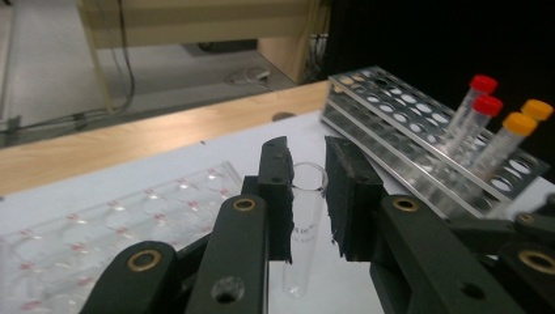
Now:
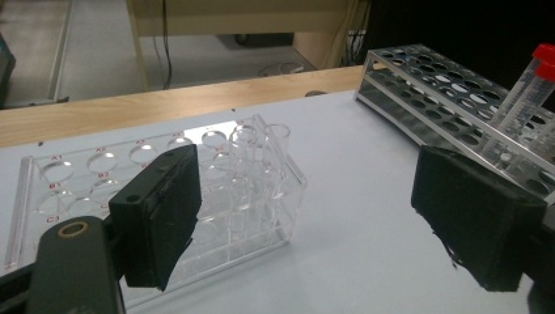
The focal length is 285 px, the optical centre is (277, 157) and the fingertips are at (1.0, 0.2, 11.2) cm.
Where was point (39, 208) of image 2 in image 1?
[13, 293]
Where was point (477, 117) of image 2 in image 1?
[426, 141]
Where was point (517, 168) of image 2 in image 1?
[465, 186]
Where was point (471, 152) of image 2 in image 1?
[425, 173]
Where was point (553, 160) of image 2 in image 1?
[489, 179]
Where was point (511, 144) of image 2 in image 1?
[455, 165]
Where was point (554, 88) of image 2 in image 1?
[488, 118]
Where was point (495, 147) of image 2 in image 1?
[445, 167]
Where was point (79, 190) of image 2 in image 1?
[55, 268]
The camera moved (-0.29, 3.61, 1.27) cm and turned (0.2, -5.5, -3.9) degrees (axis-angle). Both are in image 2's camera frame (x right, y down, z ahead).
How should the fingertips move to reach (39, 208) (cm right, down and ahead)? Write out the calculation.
In image 1: (13, 293)
Lens distortion: small
Without the rotation = (13, 293) rotated by (-0.2, 5.5, 3.9) degrees = (52, 267)
Parallax in y = 267 - 208 = 59 px
Pixels from centre = 267 - 157 = 110 px
Depth = (focal length * move down - pixels from centre * move ahead) / parallax = (285 * 3.61 - 110 * 1.27) / 59 = (1028.85 - 139.7) / 59 = 889.15 / 59 = 15.1 cm
Right of the camera = (x - centre x) * depth / focal length = (39 - 277) * 15.1 / 285 = -12.6 cm
Down from the camera = (y - centre y) * depth / focal length = (208 - 157) * 15.1 / 285 = 2.7 cm
From the fingertips = (right, down, depth) - fingertips = (-12.6, 2.7, 15.1) - (1.0, 0.2, 11.2) = (-13.6, 2.5, 3.9) cm
Between the fingers? no
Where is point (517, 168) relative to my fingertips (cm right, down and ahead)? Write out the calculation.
In image 1: (465, 186)
Lens distortion: small
Without the rotation = (465, 186) rotated by (-0.2, 5.5, 3.9) degrees = (504, 204)
Parallax in y = 204 - 168 = 36 px
Pixels from centre = 204 - 157 = 47 px
Depth = (focal length * move down - pixels from centre * move ahead) / parallax = (285 * 3.61 - 47 * 1.27) / 36 = (1028.85 - 59.69) / 36 = 969.16 / 36 = 26.9 cm
Right of the camera ≈ 23.0 cm
Down from the camera ≈ 1.1 cm
From the fingertips = (right, down, depth) - fingertips = (23.0, 1.1, 26.9) - (1.0, 0.2, 11.2) = (22.0, 0.9, 15.7) cm
Between the fingers? no
